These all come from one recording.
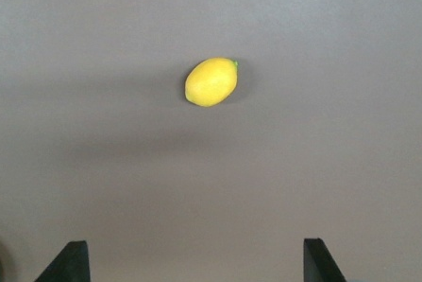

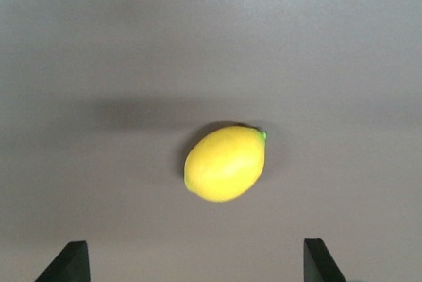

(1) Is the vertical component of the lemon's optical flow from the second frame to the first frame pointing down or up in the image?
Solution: up
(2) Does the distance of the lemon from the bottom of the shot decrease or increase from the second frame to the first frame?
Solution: increase
